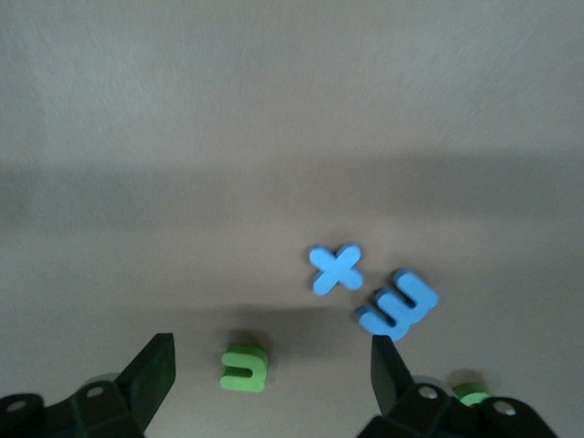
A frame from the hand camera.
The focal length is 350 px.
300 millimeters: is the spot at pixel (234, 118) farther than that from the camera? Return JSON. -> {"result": false}
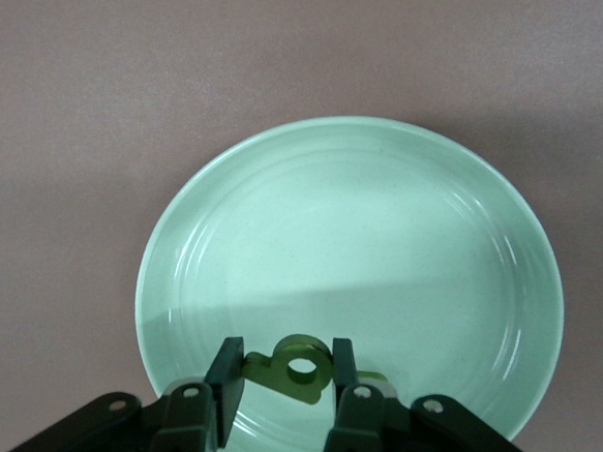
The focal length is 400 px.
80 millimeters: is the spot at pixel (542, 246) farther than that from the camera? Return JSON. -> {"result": true}
